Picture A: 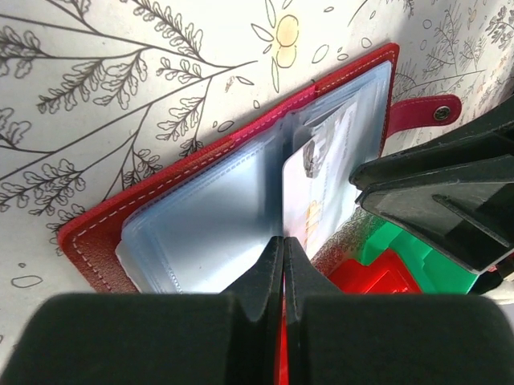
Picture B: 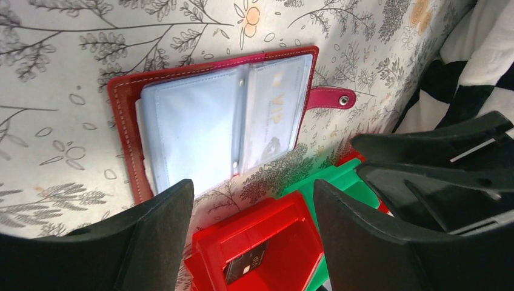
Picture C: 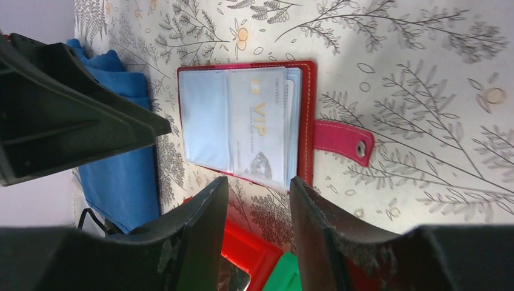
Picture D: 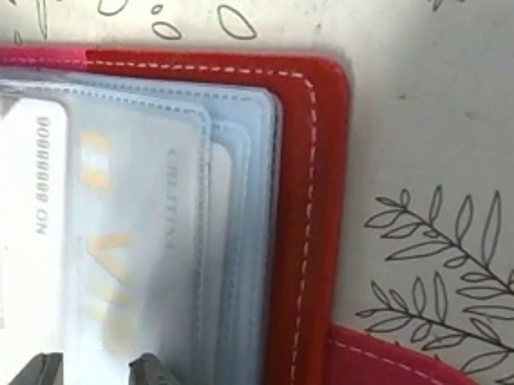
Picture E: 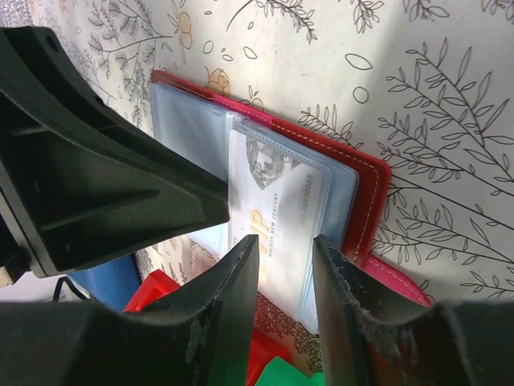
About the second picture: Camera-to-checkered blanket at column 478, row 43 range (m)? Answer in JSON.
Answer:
{"answer_m": 0.343}
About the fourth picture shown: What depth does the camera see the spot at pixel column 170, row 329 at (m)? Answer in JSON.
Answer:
{"answer_m": 0.142}
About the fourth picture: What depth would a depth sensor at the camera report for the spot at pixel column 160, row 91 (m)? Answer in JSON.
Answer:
{"answer_m": 0.136}
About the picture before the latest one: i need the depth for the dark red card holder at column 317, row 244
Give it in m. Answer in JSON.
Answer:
{"answer_m": 0.123}
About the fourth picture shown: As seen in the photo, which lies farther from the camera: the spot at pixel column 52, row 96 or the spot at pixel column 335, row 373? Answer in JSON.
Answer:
{"answer": "spot at pixel column 52, row 96"}
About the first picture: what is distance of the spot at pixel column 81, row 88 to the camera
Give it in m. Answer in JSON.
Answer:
{"answer_m": 0.084}
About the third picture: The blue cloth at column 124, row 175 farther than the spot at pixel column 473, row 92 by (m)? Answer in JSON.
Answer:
{"answer_m": 0.223}
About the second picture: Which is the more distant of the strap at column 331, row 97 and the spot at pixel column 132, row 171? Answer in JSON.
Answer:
{"answer": "strap at column 331, row 97"}
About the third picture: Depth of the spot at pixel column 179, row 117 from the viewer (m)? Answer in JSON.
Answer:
{"answer_m": 0.298}
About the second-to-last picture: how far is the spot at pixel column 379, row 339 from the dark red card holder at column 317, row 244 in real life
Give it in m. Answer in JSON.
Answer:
{"answer_m": 0.017}
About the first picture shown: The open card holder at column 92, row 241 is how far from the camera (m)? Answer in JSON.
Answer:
{"answer_m": 0.100}
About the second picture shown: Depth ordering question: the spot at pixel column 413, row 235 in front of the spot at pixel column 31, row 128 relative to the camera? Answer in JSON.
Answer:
{"answer": true}
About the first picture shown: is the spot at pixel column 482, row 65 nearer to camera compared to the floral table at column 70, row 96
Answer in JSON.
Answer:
{"answer": false}
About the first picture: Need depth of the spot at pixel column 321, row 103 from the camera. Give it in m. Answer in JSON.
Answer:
{"answer_m": 0.135}
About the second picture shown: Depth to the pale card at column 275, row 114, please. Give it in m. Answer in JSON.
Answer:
{"answer_m": 0.211}
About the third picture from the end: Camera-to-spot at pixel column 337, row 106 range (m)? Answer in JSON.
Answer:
{"answer_m": 0.177}
